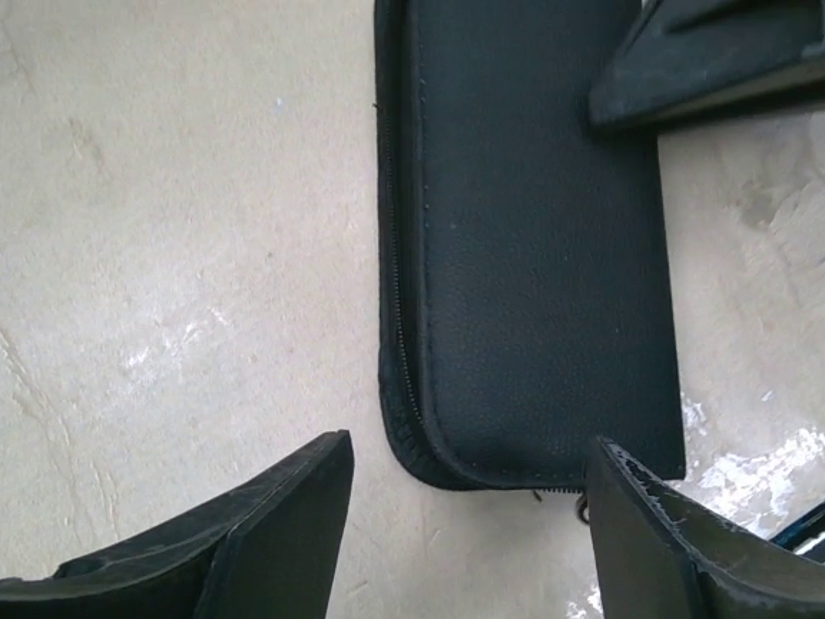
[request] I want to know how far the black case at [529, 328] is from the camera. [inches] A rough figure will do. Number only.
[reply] 8
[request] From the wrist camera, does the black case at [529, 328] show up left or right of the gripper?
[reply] right
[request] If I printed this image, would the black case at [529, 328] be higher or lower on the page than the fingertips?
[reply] higher
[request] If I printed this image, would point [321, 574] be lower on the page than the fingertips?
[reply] yes
